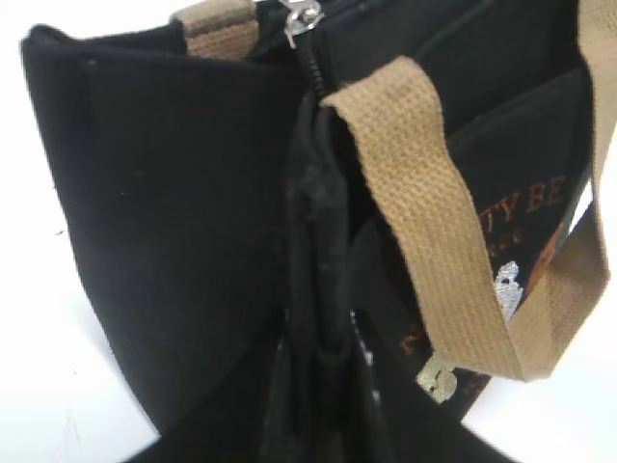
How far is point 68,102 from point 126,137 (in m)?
0.015

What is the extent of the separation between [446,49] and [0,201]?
298 mm

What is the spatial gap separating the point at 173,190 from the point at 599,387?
0.257m

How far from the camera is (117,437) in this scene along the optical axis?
0.239 metres

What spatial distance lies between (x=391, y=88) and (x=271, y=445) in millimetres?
75

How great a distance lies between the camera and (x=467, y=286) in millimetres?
135

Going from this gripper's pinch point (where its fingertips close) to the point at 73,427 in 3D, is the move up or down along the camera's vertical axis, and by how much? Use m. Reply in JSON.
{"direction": "down", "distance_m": 0.074}

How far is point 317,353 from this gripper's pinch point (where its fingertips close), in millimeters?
26

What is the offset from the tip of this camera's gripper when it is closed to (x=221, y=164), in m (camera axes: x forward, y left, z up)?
(0.013, 0.028, 0.048)

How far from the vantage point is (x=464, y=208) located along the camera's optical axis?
121 millimetres

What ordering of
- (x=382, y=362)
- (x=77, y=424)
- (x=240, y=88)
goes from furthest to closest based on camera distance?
1. (x=77, y=424)
2. (x=240, y=88)
3. (x=382, y=362)

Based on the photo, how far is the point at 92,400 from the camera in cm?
24.9

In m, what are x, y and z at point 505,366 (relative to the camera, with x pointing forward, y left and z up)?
(0.156, -0.063, -0.048)

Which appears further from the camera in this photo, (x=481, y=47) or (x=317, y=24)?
(x=481, y=47)

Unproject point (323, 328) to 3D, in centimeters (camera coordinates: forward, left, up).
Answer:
(9.3, -0.2, -2.2)

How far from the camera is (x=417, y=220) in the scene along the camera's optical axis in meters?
0.117

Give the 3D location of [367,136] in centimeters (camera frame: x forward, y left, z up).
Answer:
(10.2, -1.2, 1.8)

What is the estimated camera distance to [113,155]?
12.9 cm

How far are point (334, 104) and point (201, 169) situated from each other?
0.052m

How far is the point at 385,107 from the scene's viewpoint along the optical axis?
104 millimetres

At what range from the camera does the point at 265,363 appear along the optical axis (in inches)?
3.48

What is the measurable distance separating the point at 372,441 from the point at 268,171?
81 mm

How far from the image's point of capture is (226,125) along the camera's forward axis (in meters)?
0.127

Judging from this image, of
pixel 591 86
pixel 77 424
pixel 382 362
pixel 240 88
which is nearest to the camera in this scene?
pixel 382 362

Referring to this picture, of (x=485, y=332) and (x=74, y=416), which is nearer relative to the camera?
(x=485, y=332)

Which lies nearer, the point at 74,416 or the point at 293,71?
the point at 293,71

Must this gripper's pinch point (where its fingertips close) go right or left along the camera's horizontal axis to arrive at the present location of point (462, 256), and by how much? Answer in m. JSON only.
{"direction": "right", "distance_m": 0.039}
